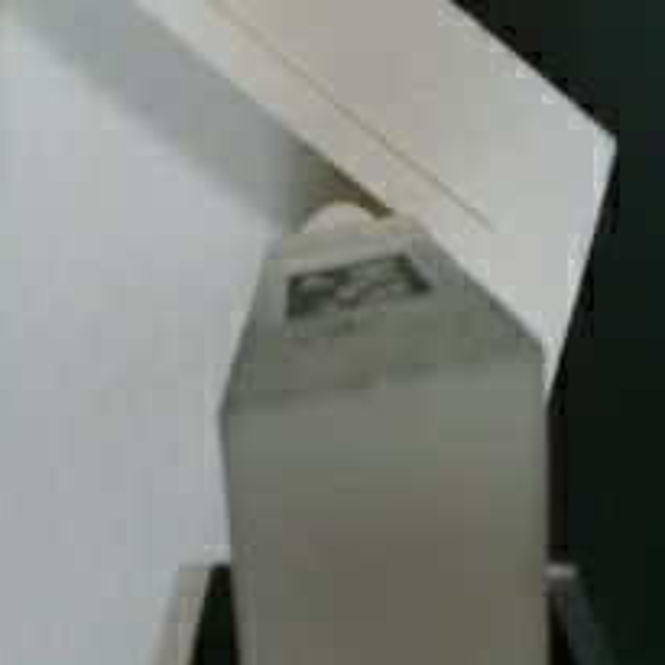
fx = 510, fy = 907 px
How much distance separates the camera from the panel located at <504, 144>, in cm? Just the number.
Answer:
11.2
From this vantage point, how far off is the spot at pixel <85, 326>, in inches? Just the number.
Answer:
5.6
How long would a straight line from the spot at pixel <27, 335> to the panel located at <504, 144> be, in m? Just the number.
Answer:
0.128
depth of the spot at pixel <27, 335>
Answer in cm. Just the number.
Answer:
14.3
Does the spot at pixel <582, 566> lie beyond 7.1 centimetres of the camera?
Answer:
Yes
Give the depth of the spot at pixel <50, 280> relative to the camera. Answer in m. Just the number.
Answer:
0.142
